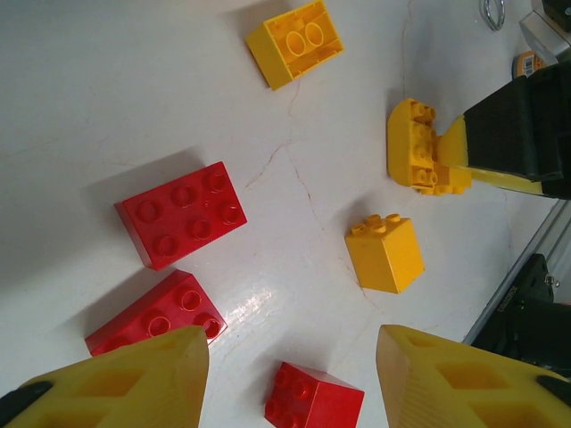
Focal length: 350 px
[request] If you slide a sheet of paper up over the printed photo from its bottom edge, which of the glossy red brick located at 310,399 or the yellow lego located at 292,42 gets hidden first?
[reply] the glossy red brick
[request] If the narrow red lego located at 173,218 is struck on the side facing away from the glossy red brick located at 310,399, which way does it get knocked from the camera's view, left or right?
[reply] right
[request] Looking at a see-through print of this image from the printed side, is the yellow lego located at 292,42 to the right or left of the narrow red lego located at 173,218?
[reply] right
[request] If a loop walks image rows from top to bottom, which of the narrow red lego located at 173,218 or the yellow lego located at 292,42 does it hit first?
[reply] the yellow lego
